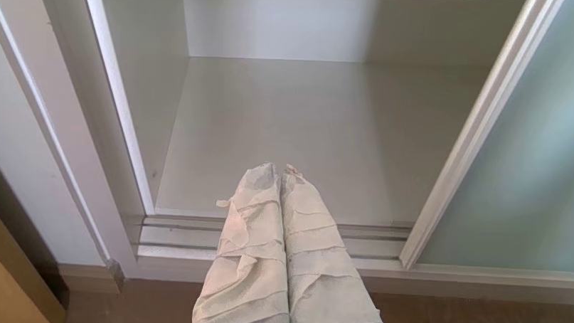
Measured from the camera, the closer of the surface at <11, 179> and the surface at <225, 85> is the surface at <11, 179>.
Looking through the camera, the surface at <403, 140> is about 108.1 cm away.
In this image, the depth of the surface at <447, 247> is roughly 81.6 cm.
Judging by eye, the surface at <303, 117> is 110.9 cm from the camera.
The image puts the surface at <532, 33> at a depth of 50.3 cm.
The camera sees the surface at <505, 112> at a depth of 58.8 cm.
